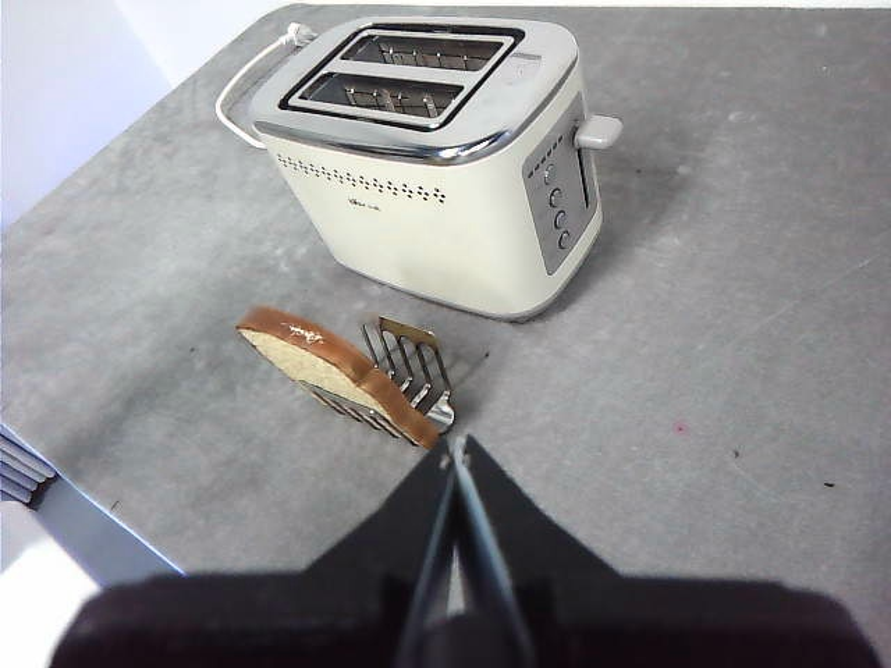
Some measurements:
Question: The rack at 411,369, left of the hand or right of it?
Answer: left

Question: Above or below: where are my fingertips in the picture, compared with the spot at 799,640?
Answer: above

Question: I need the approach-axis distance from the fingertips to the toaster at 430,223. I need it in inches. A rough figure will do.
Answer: 13in

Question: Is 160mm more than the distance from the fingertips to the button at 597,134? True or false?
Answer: false

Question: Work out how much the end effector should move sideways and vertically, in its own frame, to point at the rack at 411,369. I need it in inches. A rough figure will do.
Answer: 1in to the left / 6in down

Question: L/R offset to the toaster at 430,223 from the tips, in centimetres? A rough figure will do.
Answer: 2cm to the left

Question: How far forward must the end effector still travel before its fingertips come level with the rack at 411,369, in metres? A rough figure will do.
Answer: 0.37m

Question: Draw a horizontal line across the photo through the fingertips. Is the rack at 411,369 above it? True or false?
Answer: true

